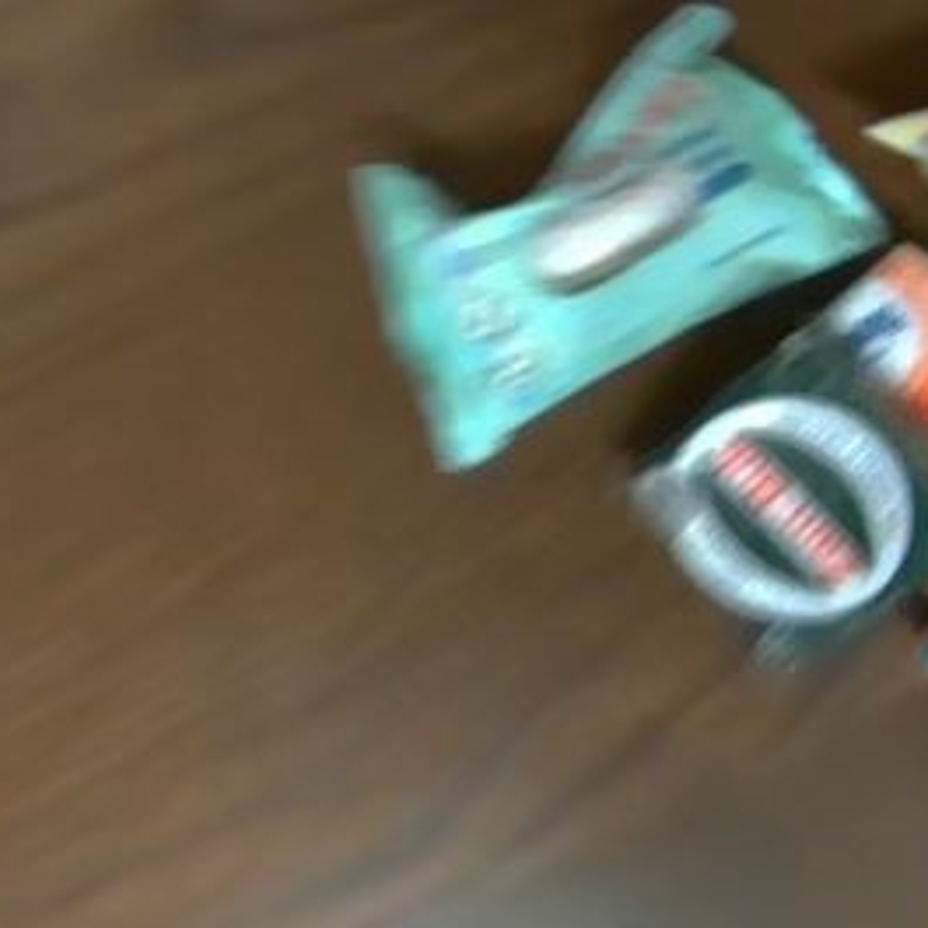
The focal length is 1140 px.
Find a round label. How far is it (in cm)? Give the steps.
Pixel: (793, 534)
Edge pixels: (688, 509), (912, 509)
Size in pixels = 912 - 688 = 224 px
Real size ≈ 5.1 cm
Distance from the camera = focal length · real size / size in pixels = 1140 · 5.1 / 224 = 26.0 cm
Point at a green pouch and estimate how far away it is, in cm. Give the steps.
Pixel: (691, 204)
Edge pixels: (390, 332), (792, 111)
Size in pixels = √((792 - 390)² + (332 - 111)²) = 459 px
Real size ≈ 11.9 cm
Distance from the camera = focal length · real size / size in pixels = 1140 · 11.9 / 459 = 29.6 cm
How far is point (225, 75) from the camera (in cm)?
35.3
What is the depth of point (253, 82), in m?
0.35
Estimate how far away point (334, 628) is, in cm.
33.4
